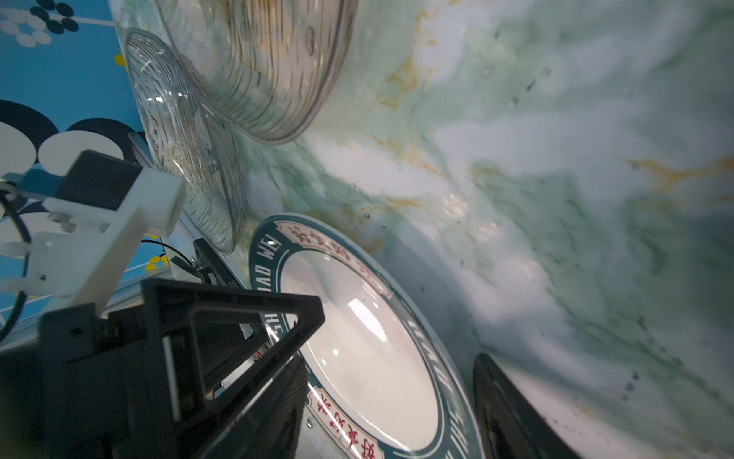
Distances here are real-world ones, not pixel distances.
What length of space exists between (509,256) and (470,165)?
0.030 meters

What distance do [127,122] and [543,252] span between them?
0.538 meters

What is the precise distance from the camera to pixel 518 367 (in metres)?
0.096

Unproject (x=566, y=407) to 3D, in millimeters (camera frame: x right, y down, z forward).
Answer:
(62, 60, 89)

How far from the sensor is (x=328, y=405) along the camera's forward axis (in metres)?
0.198

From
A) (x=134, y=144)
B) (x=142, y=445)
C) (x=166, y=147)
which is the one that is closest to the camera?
(x=142, y=445)

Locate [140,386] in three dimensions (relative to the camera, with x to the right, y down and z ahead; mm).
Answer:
(-86, 53, 89)

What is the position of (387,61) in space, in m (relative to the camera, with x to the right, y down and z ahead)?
(0.000, -0.051, 0.087)

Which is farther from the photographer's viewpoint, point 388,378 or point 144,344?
point 388,378

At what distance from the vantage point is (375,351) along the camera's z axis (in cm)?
14.6

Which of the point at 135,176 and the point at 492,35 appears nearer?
the point at 492,35

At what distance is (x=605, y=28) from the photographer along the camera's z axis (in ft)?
0.178

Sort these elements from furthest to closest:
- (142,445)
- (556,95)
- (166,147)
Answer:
(166,147)
(142,445)
(556,95)

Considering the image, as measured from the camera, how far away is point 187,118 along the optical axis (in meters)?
0.209

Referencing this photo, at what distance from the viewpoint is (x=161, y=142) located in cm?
28.1

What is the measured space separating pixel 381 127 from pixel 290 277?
0.392 feet

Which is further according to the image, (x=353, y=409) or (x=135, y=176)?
(x=353, y=409)

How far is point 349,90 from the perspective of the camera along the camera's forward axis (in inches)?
3.97

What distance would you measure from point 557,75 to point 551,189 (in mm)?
26

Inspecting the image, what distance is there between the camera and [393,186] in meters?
0.103

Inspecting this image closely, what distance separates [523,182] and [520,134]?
0.013 m

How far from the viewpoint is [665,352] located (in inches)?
2.61

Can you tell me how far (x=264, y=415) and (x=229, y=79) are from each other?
6.39 inches
